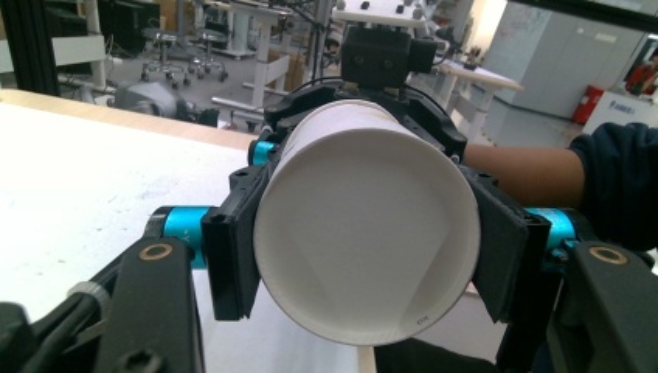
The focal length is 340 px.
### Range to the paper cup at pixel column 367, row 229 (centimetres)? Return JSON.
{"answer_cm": 8.3}

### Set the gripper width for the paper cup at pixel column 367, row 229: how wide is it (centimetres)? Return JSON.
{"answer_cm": 5.5}

